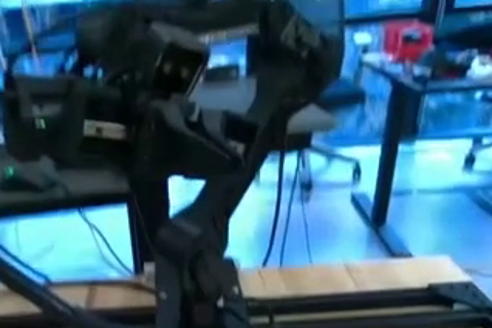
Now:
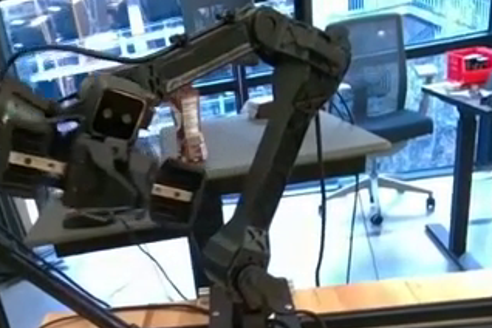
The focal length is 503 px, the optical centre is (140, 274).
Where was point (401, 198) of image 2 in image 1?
[330, 165]
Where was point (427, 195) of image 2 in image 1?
[354, 164]
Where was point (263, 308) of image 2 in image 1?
[215, 294]
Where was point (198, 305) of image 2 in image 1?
[143, 283]
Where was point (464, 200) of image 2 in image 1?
[389, 175]
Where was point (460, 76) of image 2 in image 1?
[395, 51]
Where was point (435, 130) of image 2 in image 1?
[365, 101]
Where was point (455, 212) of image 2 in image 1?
[380, 187]
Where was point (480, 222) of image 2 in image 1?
[400, 194]
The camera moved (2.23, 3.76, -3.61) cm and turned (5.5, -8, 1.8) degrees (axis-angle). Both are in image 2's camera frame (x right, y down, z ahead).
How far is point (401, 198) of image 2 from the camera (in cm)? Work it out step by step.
In image 1: (330, 165)
Lens distortion: small
With the camera's turn undone = (330, 165) rotated by (-5.5, 8, -1.8) degrees = (408, 202)
Parallax in x = 408 - 401 = 7 px, too small to triangulate
Depth ~ 336.7 cm
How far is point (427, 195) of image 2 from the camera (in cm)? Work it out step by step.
In image 1: (354, 164)
Lens distortion: small
With the camera's turn undone = (354, 164) rotated by (-5.5, 8, -1.8) degrees = (435, 200)
Parallax in x = 435 - 427 = 8 px, too small to triangulate
Depth ~ 322.5 cm
